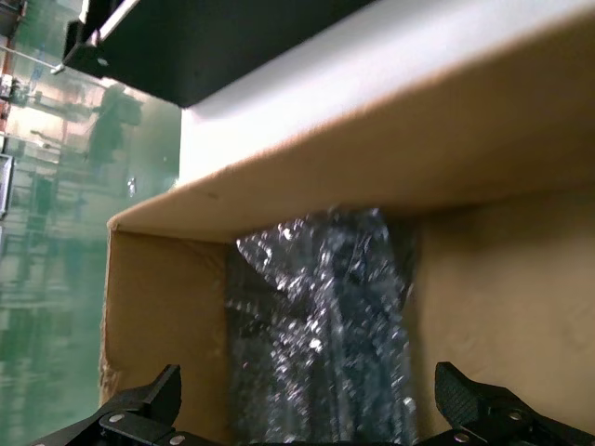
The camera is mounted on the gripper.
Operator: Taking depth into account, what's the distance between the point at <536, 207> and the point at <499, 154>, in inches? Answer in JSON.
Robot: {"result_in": 3.3}
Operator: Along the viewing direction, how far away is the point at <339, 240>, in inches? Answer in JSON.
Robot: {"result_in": 9.8}
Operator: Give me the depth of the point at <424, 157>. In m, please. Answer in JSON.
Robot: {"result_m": 0.168}
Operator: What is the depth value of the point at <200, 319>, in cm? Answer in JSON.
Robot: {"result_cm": 30.9}
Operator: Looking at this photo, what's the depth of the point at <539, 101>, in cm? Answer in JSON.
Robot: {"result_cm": 12.7}
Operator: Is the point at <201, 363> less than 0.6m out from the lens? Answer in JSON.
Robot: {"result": true}
